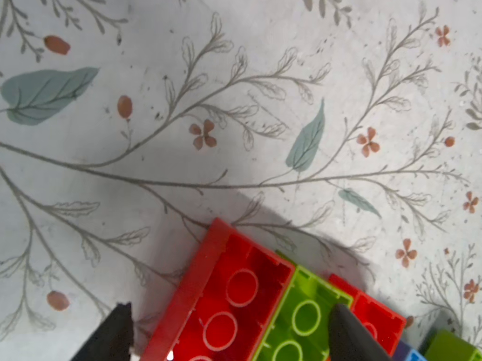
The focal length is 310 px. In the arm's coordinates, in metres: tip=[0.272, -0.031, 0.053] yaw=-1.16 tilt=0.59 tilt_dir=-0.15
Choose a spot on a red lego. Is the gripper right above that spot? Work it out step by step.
Red lego: pixel (211, 329)
Where the gripper would land: (208, 291)
Offset right in the picture ≈ 0.001 m
Offset up in the picture ≈ -0.012 m
Picture right, in the arm's axes = (cos(yaw), sin(yaw)) = (cos(-1.16), sin(-1.16)) = (0.399, -0.917)
Picture up, in the arm's axes = (-sin(yaw), cos(yaw)) = (0.917, 0.399)
Move = offset right × picture right + offset up × picture up = 0.001 × (0.399, -0.917) + (-0.012) × (0.917, 0.399) = (-0.011, -0.006) m
New position = tip + move = (0.272, -0.031) + (-0.011, -0.006) = (0.261, -0.037) m
Length of the move = √((-0.011)² + (-0.006)²) = 0.013 m
Lined up (within 0.02 m)? 0.013 < 0.02, so yes
